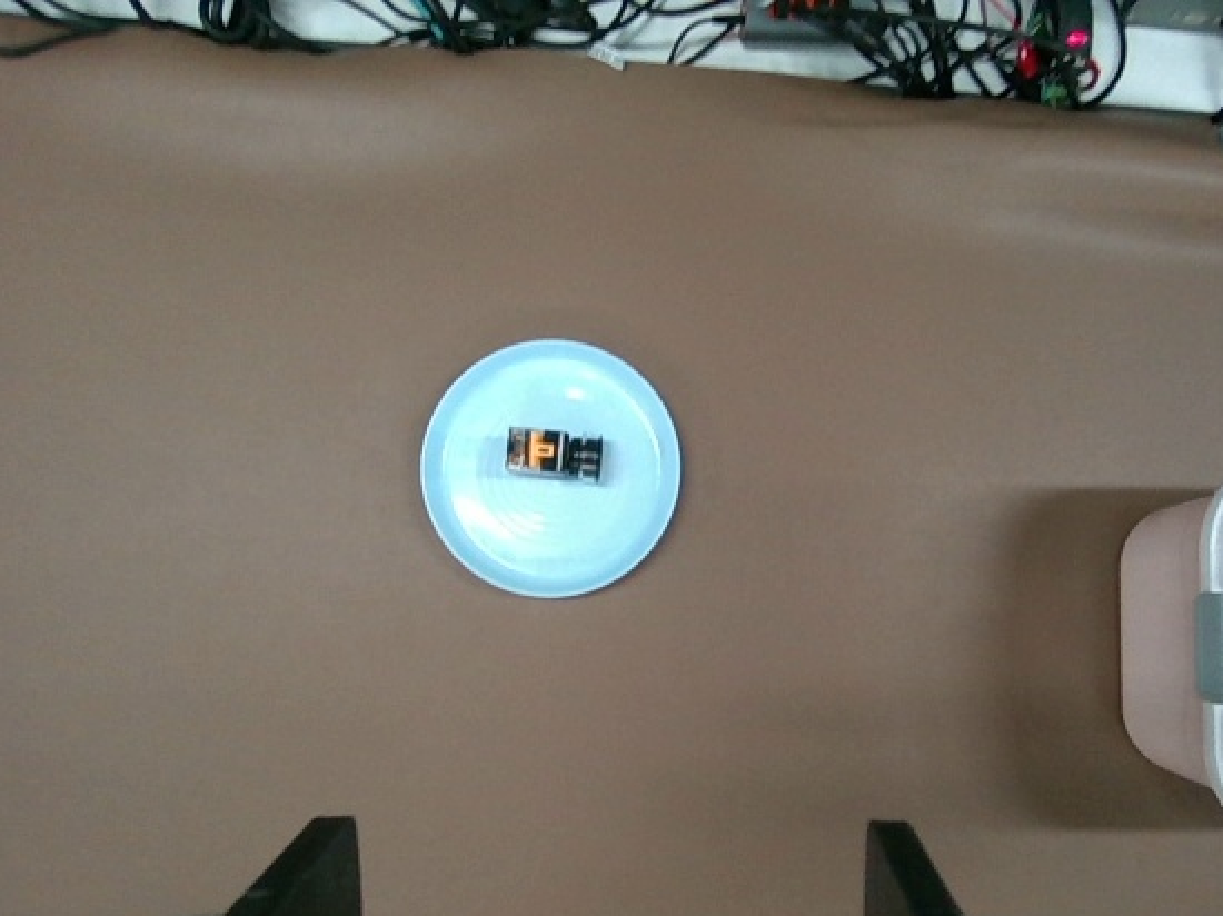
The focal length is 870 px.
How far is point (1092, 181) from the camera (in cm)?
67.5
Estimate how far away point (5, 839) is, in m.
0.599
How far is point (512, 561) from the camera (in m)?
0.626
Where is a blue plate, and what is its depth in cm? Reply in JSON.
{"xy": [537, 534], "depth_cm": 63.1}
